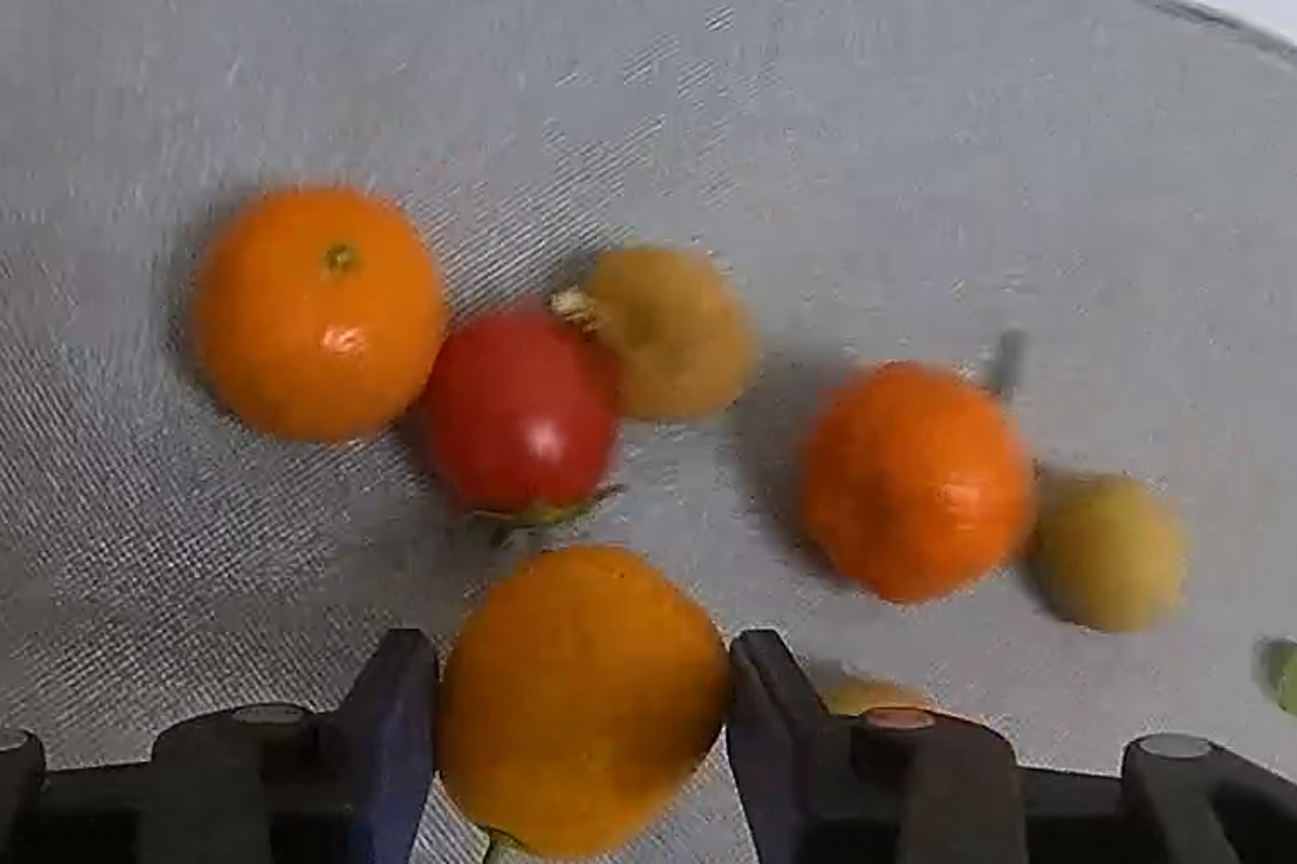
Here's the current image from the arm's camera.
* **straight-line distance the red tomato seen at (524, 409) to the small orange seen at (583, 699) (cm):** 6.6
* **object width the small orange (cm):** 3.2
